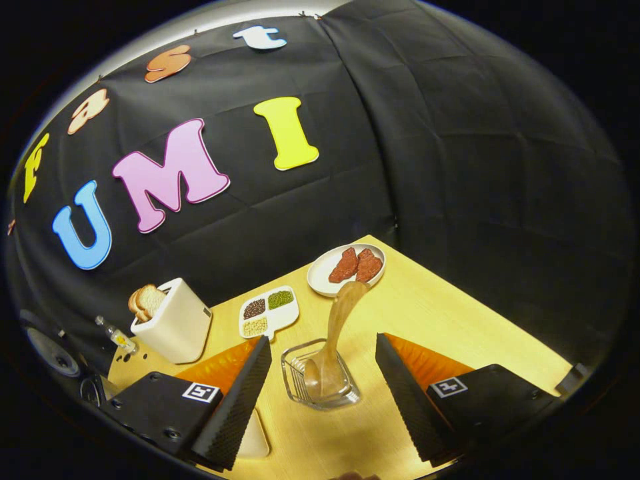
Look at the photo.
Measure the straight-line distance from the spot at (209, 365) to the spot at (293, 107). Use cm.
82.6 centimetres

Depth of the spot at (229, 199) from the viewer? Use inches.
24.4 inches

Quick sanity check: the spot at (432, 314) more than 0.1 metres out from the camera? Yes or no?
yes

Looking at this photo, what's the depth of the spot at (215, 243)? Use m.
0.632 metres

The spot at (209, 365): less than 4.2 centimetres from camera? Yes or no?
no

